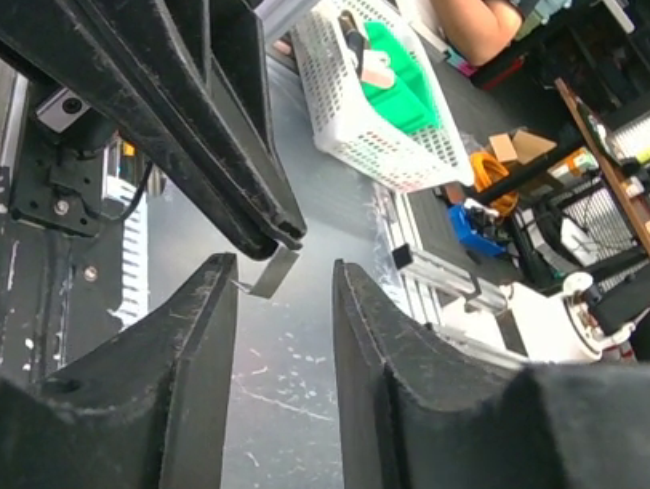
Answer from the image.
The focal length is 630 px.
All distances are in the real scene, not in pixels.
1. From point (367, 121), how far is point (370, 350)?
70.0 cm.
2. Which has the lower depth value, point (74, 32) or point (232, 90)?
Point (74, 32).
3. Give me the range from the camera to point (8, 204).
44.2 cm.
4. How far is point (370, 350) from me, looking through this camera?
9.0 cm.
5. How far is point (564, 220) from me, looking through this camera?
356.1 cm.
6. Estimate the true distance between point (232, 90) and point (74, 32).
4.3 cm.
